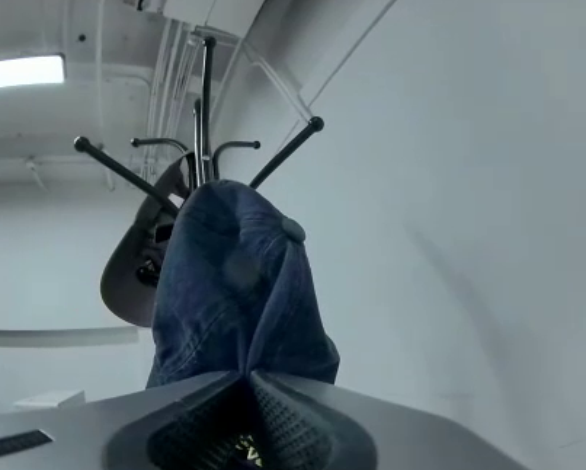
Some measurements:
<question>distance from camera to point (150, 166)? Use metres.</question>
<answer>around 1.99 m</answer>
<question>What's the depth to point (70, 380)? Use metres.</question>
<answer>around 1.09 m</answer>
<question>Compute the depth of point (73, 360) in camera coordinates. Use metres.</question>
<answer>around 1.19 m</answer>
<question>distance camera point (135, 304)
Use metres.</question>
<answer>around 0.27 m</answer>
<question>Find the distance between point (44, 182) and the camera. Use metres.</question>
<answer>around 1.49 m</answer>
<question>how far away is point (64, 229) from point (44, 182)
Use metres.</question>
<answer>around 0.70 m</answer>
